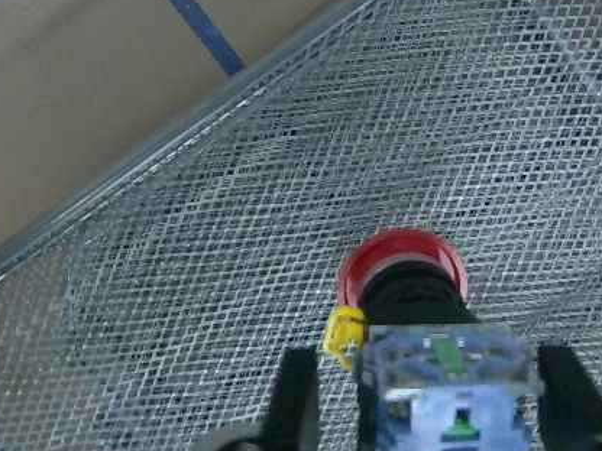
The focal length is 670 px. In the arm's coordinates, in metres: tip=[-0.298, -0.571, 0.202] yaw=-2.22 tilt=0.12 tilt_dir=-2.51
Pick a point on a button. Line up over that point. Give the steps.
Button: pixel (404, 266)
Spot straight below the gripper: (428, 388)
Error right in the picture: about 0.009 m, after correcting for the viewing angle (in raw pixels, the point is left of the landing spot)
Error up in the picture: about 0.000 m
Picture right, in the arm's axes = (cos(yaw), sin(yaw)) = (cos(-2.22), sin(-2.22)) = (-0.605, -0.797)
Picture up, in the arm's axes = (-sin(yaw), cos(yaw)) = (0.797, -0.605)
Move = error right * picture right + error up * picture up = 0.009 * (-0.605, -0.797) + 0.000 * (0.797, -0.605) = (-0.005, -0.007) m
Target = tip + move = (-0.298, -0.571) + (-0.005, -0.007) = (-0.303, -0.578) m
Distance to move = sqrt((-0.005)^2 + (-0.007)^2) = 0.009 m
Lined up already (within 0.02 m)? 0.009 < 0.02, so yes
